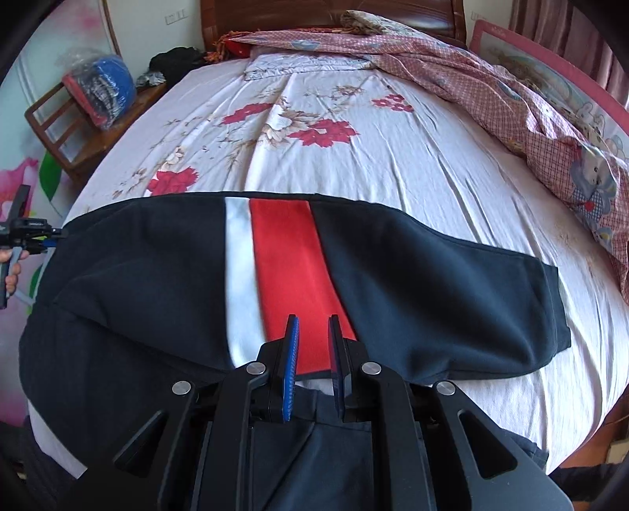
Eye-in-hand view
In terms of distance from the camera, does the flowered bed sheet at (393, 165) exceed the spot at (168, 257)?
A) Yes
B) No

A

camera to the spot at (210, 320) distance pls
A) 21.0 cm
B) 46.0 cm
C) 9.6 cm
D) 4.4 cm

A

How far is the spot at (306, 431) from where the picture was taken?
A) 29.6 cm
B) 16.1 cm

B

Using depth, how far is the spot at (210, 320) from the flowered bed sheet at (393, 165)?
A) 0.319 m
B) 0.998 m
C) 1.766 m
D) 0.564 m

A

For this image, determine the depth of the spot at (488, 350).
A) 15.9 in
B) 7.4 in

B

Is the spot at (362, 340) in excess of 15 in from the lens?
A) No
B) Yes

A

